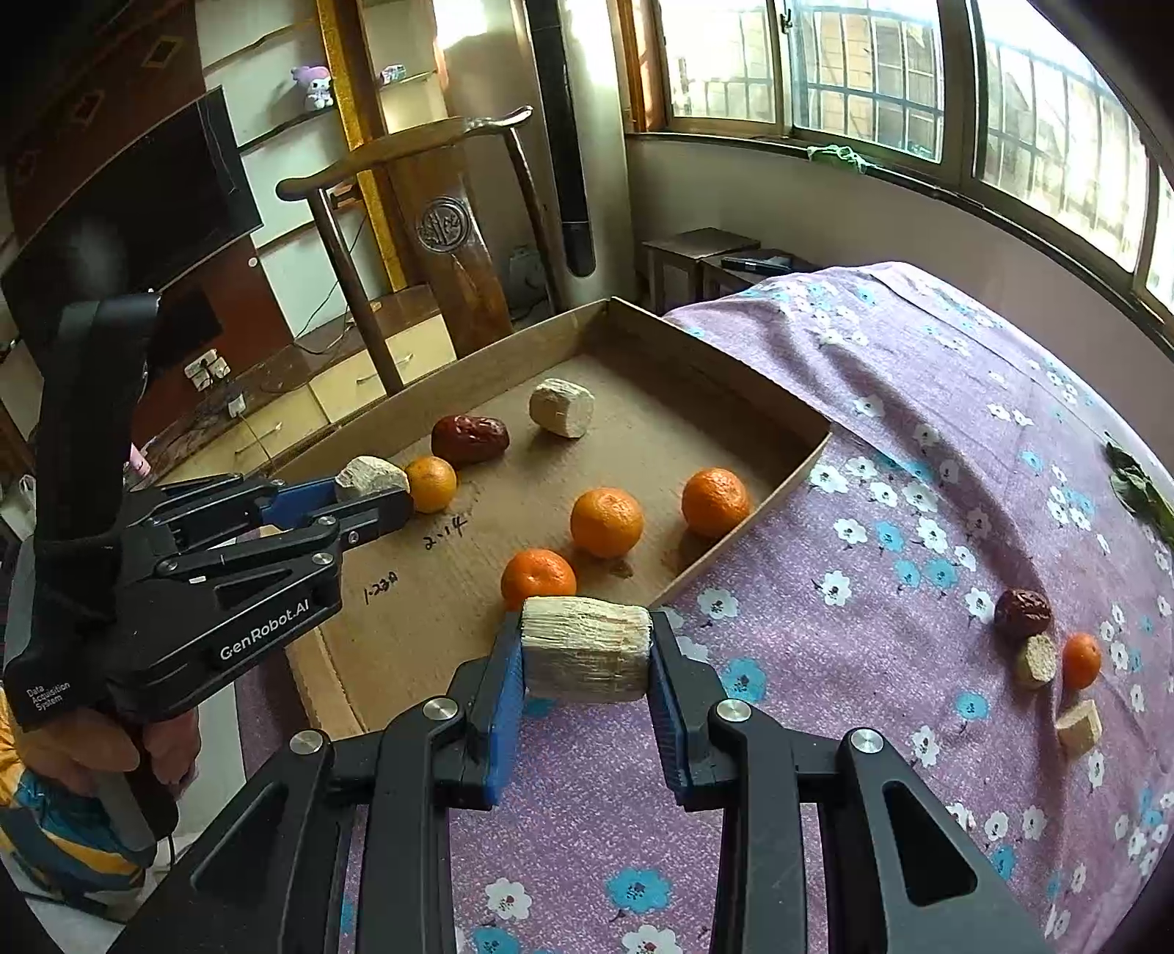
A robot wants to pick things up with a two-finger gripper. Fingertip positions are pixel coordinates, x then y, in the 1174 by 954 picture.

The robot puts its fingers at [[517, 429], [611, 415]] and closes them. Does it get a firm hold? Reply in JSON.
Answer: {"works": true}

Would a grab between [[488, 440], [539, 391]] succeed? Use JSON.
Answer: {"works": false, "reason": "misses"}

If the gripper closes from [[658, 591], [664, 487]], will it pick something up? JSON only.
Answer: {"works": false, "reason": "slips"}

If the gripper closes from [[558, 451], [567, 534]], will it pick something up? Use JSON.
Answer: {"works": false, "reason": "finger_hits_object"}

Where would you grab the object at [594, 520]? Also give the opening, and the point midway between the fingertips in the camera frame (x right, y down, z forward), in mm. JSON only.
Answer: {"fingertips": [[553, 539], [662, 531]], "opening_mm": 56, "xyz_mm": [14, 15, 230]}

